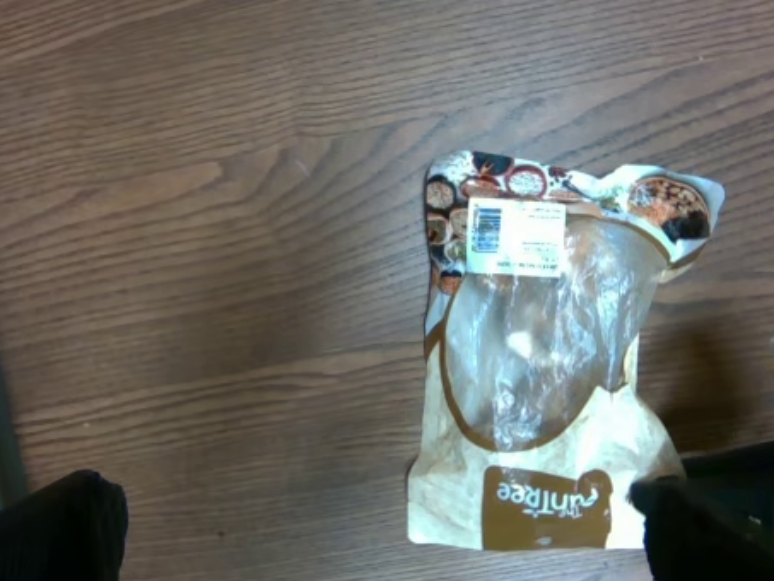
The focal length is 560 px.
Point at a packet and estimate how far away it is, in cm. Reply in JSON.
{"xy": [557, 241], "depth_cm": 27.7}
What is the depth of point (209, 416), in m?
0.33
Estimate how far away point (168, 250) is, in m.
0.32
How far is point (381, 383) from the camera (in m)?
0.33
